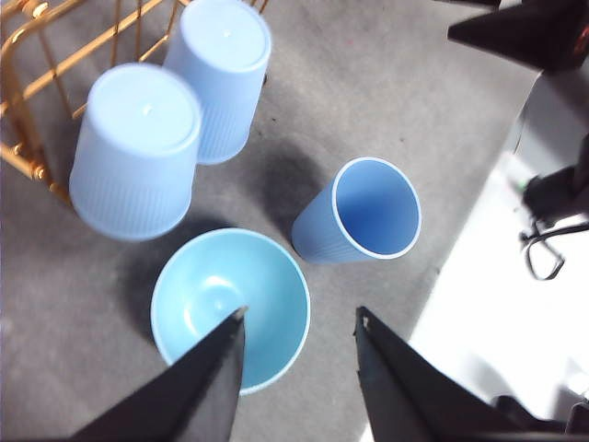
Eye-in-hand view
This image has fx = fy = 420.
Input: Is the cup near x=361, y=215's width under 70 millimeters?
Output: no
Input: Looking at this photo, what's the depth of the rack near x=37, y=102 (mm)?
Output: 347 millimeters
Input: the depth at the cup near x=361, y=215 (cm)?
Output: 39.3 centimeters
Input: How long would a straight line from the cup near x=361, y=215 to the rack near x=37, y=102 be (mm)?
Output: 294 millimeters
